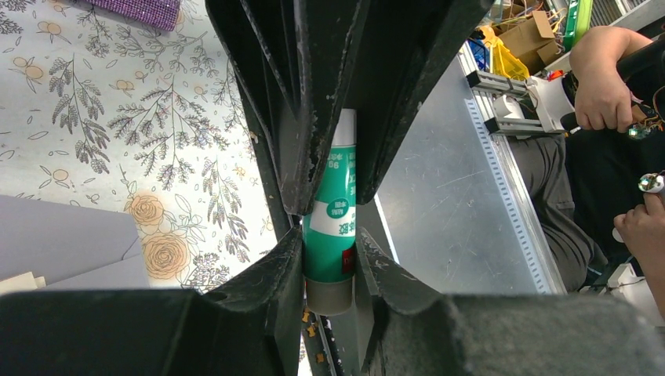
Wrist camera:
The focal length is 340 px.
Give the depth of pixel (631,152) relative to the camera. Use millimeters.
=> 845 millimeters
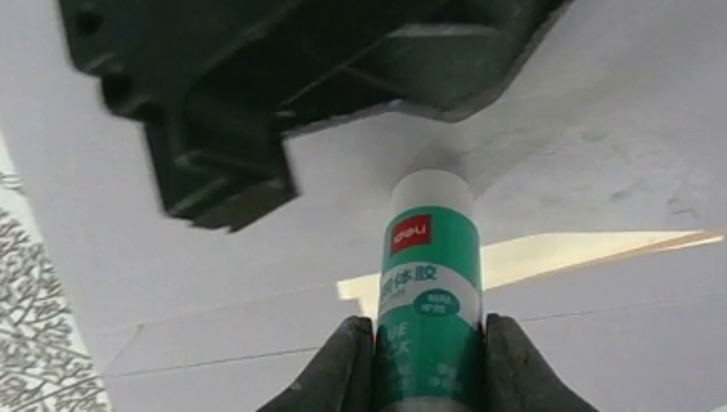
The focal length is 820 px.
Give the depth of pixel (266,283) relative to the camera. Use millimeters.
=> 196 millimeters
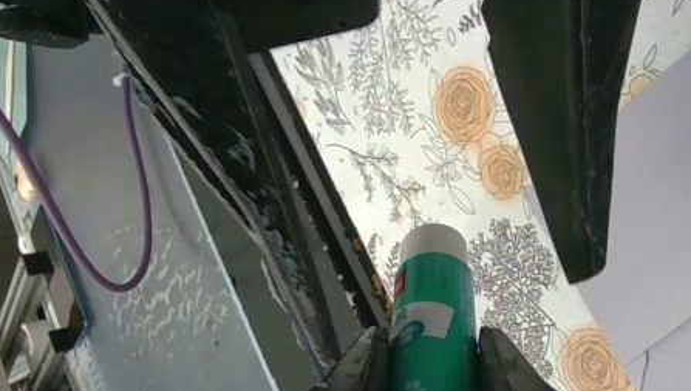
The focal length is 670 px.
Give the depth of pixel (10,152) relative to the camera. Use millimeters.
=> 940 millimeters
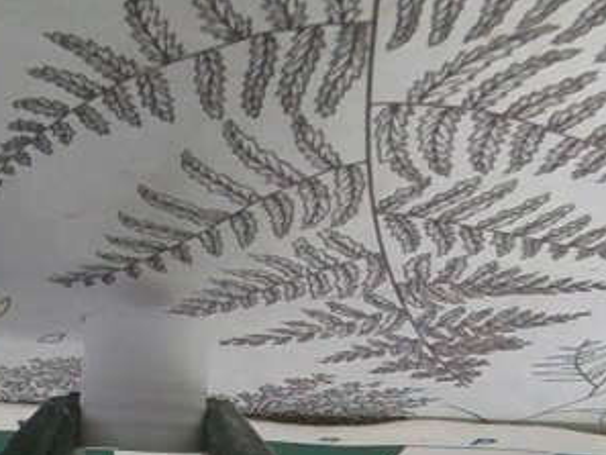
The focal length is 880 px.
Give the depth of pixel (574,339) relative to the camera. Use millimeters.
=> 162 millimeters
